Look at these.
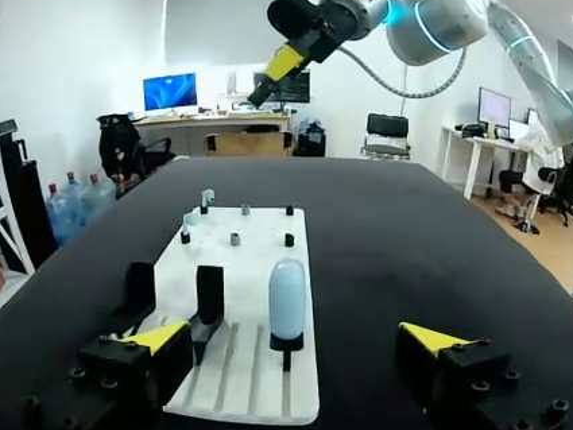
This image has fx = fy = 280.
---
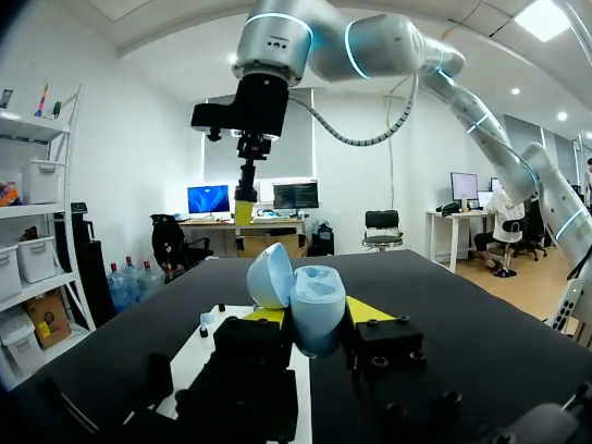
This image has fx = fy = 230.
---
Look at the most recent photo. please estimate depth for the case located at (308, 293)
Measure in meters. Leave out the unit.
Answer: 0.10
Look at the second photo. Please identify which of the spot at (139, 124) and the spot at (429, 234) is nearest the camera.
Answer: spot at (139, 124)
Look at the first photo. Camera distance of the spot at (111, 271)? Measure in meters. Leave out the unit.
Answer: 0.27
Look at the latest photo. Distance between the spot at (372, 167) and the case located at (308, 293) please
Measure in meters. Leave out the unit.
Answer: 2.98
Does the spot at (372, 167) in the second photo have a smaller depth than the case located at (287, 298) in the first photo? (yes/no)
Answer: no
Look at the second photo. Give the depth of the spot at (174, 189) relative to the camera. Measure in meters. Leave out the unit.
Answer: 2.75
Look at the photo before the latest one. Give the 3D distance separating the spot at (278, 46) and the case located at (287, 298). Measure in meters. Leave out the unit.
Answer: 2.90
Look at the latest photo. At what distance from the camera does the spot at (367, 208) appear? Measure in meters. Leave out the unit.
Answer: 2.84
